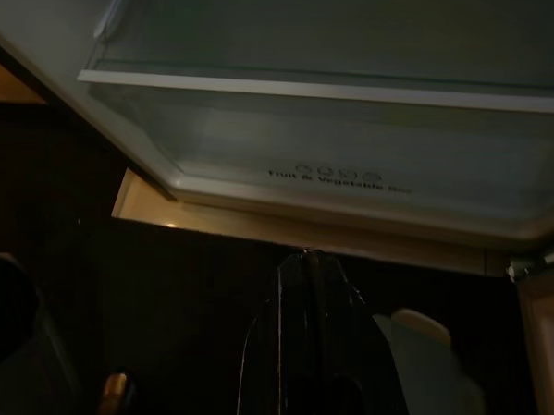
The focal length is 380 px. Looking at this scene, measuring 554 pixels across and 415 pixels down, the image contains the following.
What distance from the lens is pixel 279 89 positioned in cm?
31.9

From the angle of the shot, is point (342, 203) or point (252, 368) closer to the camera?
point (252, 368)

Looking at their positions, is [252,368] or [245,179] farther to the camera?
[245,179]

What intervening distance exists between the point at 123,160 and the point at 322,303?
1.514 feet

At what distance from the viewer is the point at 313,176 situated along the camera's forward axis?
490mm

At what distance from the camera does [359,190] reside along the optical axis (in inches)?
19.59

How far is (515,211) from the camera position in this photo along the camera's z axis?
46.2cm

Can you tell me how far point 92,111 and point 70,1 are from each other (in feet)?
0.332

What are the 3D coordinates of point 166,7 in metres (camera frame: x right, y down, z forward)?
(-0.111, -0.201, 0.369)

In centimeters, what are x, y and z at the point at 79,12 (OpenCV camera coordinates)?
(-17.5, -17.3, 32.3)

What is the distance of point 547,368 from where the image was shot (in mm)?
435

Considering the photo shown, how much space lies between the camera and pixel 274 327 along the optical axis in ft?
0.241

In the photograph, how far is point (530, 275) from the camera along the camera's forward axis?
483mm

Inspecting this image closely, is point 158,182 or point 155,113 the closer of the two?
point 155,113

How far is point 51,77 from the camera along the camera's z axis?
327 millimetres

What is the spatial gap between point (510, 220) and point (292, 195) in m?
0.287

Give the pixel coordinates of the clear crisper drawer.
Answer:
(347, 157)

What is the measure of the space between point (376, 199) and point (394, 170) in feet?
0.275
